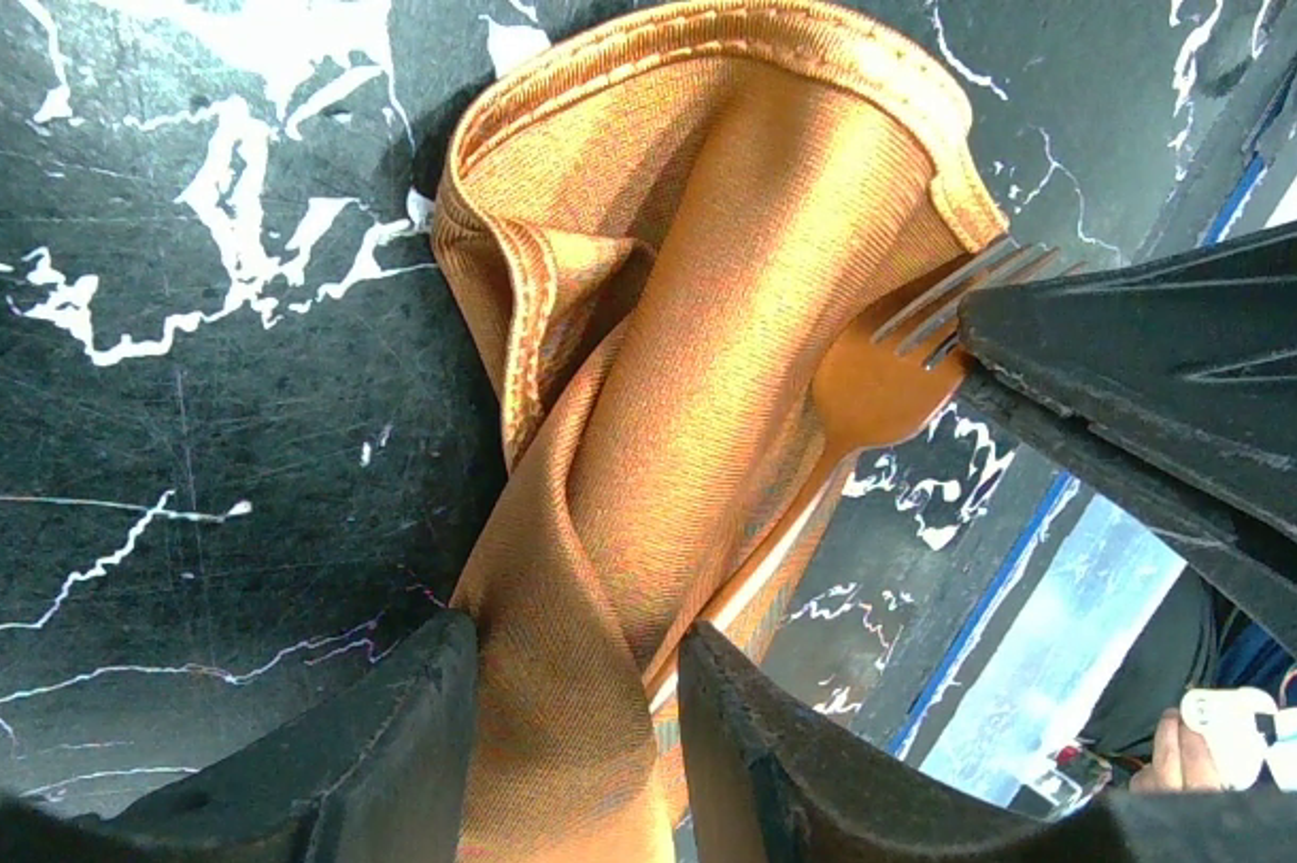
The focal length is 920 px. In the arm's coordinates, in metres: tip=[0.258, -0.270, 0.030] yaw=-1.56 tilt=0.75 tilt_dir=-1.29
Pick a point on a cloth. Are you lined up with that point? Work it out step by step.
Cloth: pixel (713, 181)
Spot straight below the gripper: (572, 628)
Offset right in the image ≈ 0.020 m
Offset up in the image ≈ 0.069 m
Image right, in the arm's axes = (cos(yaw), sin(yaw)) = (cos(-1.56), sin(-1.56)) = (0.011, -1.000)
Image up, in the arm's axes = (-sin(yaw), cos(yaw)) = (1.000, 0.011)
Move = offset right × image right + offset up × image up = 0.020 × (0.011, -1.000) + 0.069 × (1.000, 0.011) = (0.069, -0.019) m
Goal = tip + move = (0.258, -0.270) + (0.069, -0.019) = (0.327, -0.289) m
Length of the move = √(0.069² + (-0.019)²) = 0.072 m
Lined up (within 0.02 m)? 0.072 ≥ 0.02, so no
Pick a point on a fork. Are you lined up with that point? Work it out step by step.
Fork: pixel (883, 383)
Spot straight below the gripper: (572, 628)
Offset right in the image ≈ 0.071 m
Offset up in the image ≈ 0.019 m
Image right, in the arm's axes = (cos(yaw), sin(yaw)) = (cos(-1.56), sin(-1.56)) = (0.011, -1.000)
Image up, in the arm's axes = (-sin(yaw), cos(yaw)) = (1.000, 0.011)
Move = offset right × image right + offset up × image up = 0.071 × (0.011, -1.000) + 0.019 × (1.000, 0.011) = (0.020, -0.071) m
Goal = tip + move = (0.258, -0.270) + (0.020, -0.071) = (0.278, -0.341) m
Length of the move = √(0.020² + (-0.071)²) = 0.074 m
Lined up (within 0.02 m)? 0.074 ≥ 0.02, so no
